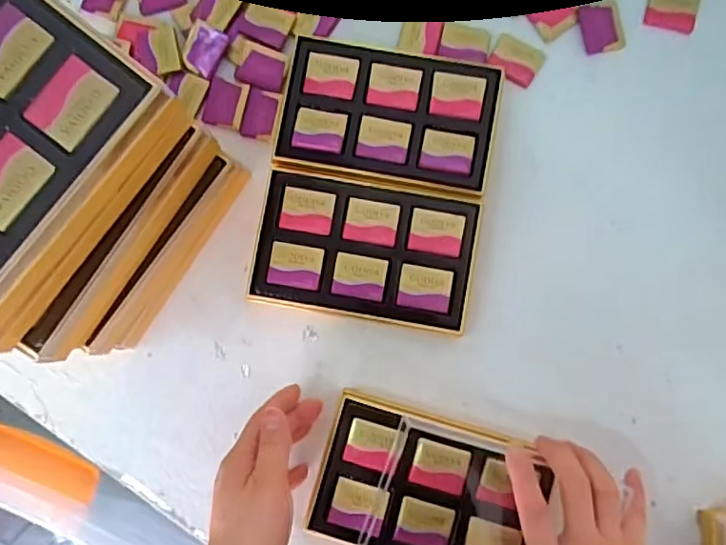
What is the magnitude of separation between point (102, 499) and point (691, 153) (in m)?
0.593

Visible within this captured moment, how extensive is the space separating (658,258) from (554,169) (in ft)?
0.362

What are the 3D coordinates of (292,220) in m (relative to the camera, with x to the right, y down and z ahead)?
(-0.053, -0.039, 0.465)

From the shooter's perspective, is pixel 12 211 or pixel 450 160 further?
pixel 450 160

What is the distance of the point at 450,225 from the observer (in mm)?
462

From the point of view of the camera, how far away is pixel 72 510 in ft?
1.786

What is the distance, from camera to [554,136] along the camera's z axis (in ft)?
1.653

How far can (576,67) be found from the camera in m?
0.500

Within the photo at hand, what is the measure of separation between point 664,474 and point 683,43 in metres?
0.346

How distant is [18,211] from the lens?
0.963 ft

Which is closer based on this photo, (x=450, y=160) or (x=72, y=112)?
(x=72, y=112)

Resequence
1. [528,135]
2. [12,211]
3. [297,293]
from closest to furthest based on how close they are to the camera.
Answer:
[12,211], [297,293], [528,135]

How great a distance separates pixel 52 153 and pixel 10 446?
0.408 metres

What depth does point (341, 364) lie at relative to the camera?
0.483 m

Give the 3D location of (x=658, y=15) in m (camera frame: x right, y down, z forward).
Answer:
(0.243, -0.211, 0.504)

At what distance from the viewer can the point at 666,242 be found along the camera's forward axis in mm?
494

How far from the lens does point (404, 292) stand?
0.458m

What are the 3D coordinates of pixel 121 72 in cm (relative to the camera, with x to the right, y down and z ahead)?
(-11.7, -9.7, 29.9)

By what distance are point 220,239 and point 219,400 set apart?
0.420 ft

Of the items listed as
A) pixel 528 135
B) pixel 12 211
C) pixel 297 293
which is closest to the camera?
pixel 12 211

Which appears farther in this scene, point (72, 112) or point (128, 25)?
point (128, 25)

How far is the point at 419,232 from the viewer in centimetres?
46.3

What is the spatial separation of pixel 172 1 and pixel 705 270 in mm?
493
